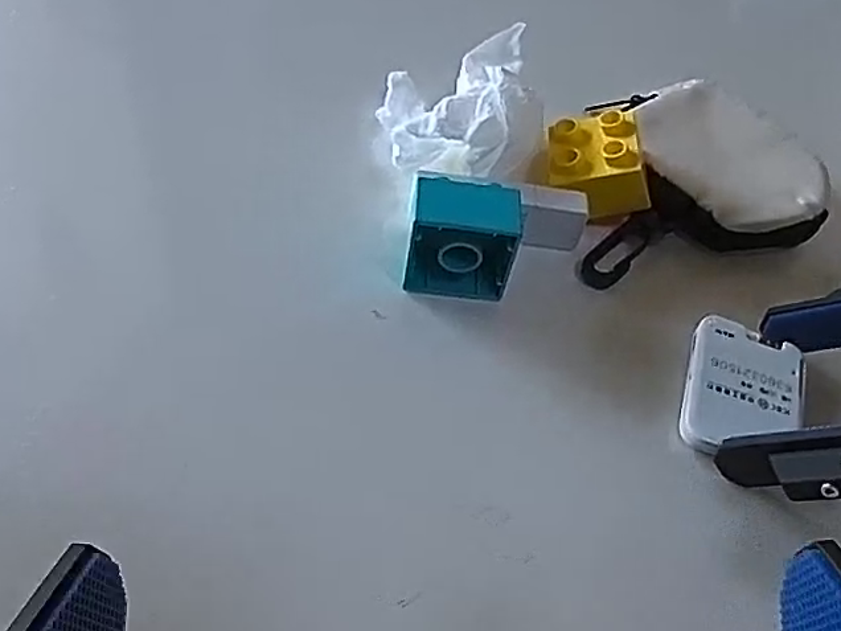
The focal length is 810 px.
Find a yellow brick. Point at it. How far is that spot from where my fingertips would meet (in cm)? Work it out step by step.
Where the fingertips would meet: at (454, 546), depth ≈ 13.1 cm
Yellow brick: at (594, 155), depth ≈ 26.6 cm
Forward = object depth - fingertip depth = 26.6 - 13.1 = 13.5 cm
Right of the fingertips ≈ 4.7 cm
Down from the fingertips ≈ -9.5 cm
Total distance = √(forward² + right² + down²) = √(13.5² + 4.7² + (-9.5)²) = 17.2 cm
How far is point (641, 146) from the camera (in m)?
0.278
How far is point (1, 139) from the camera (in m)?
0.263
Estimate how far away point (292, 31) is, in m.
0.322
